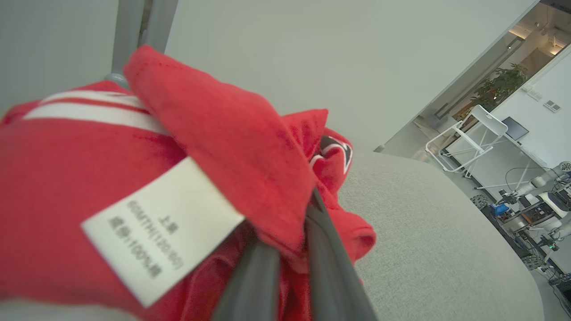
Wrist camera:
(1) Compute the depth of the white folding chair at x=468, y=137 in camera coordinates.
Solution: Approx. 2.61 m.
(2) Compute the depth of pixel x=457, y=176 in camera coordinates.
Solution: Approx. 2.82 m.
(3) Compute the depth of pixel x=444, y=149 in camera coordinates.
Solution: Approx. 3.16 m.
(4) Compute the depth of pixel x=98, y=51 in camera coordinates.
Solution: Approx. 0.37 m.
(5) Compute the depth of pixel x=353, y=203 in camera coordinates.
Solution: Approx. 0.28 m.
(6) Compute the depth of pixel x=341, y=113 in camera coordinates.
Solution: Approx. 0.76 m.
